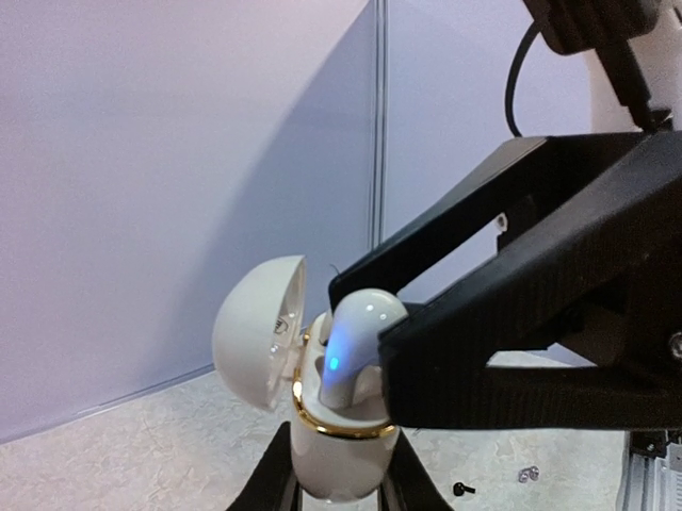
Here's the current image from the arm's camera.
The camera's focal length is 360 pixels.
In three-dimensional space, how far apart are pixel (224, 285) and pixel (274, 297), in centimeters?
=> 65.4 cm
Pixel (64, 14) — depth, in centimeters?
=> 35.8 cm
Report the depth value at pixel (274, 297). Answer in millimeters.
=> 74 mm
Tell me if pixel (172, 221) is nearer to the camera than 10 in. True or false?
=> false
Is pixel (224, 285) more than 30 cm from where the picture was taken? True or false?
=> true
